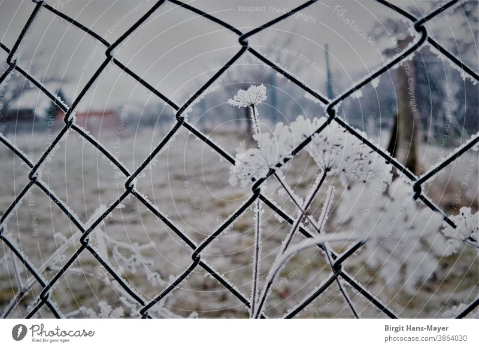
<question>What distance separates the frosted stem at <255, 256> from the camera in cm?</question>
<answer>27 centimetres</answer>
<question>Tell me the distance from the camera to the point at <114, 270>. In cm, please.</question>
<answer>28 centimetres</answer>
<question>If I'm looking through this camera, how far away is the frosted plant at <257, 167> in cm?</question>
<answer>24 centimetres</answer>
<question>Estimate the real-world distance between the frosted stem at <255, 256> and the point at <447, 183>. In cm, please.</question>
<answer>15 centimetres</answer>
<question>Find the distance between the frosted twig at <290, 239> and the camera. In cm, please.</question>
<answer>26 centimetres</answer>
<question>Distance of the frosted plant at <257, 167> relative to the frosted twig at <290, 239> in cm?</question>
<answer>6 centimetres</answer>
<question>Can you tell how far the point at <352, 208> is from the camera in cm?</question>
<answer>26 centimetres</answer>
